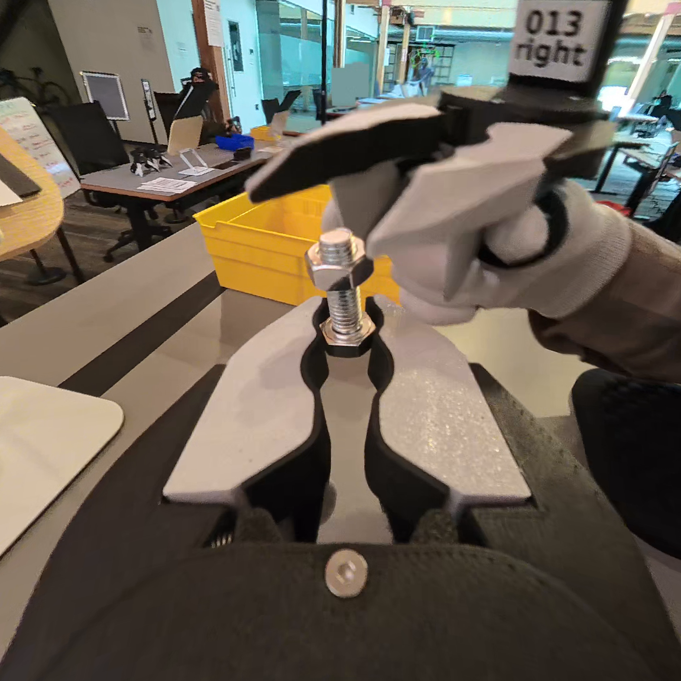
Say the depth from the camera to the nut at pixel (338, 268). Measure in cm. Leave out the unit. 8.9
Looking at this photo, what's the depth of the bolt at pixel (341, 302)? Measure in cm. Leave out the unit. 10.0
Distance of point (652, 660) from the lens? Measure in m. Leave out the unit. 0.045
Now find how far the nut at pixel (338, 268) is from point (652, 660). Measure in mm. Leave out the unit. 84
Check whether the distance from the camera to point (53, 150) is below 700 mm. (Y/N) N
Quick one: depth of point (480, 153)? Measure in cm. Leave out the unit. 10.4
